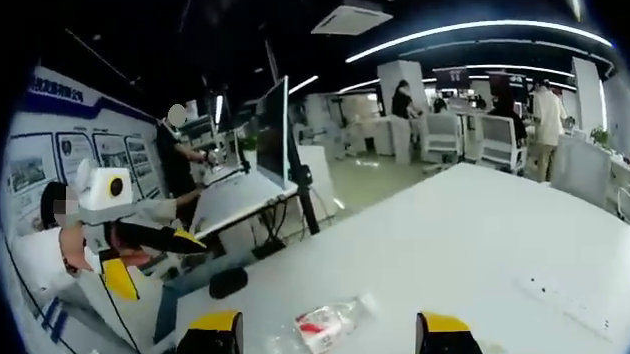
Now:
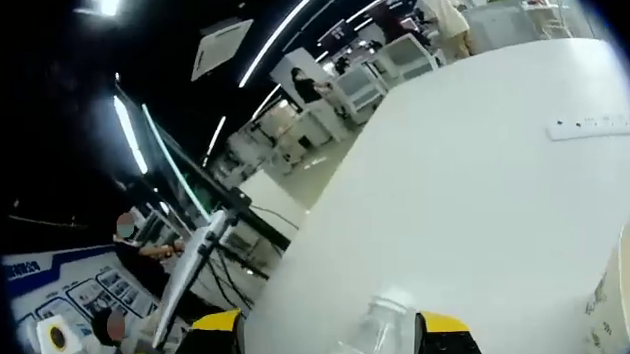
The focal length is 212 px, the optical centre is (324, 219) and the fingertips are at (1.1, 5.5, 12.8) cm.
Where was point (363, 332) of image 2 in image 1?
[344, 307]
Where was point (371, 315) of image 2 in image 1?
[350, 303]
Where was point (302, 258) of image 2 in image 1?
[324, 247]
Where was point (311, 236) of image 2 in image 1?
[339, 236]
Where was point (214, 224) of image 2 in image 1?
[287, 192]
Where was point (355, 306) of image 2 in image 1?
[342, 293]
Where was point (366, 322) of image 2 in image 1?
[345, 305]
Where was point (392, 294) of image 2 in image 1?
[366, 301]
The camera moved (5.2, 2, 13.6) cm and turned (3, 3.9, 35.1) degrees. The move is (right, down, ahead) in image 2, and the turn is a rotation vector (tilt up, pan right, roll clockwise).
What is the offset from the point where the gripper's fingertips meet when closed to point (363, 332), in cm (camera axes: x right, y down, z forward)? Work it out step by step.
Same point in image 1: (344, 307)
Lens distortion: too large to triangulate
Depth by eye ≈ 13.4 cm
Right of the camera ≈ 2.8 cm
Down from the camera ≈ 8.1 cm
From the fingertips = (right, down, depth) - fingertips = (2.8, 8.1, 13.4) - (1.1, 5.5, 12.8) = (1.7, 2.6, 0.6) cm
Between the fingers? no
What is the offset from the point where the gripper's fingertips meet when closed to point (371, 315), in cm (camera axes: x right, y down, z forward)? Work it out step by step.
Same point in image 1: (350, 303)
Lens distortion: too large to triangulate
Depth by eye ≈ 14.3 cm
Right of the camera ≈ 3.5 cm
Down from the camera ≈ 7.2 cm
From the fingertips = (right, down, depth) - fingertips = (3.5, 7.2, 14.3) - (1.1, 5.5, 12.8) = (2.4, 1.7, 1.5) cm
Between the fingers? no
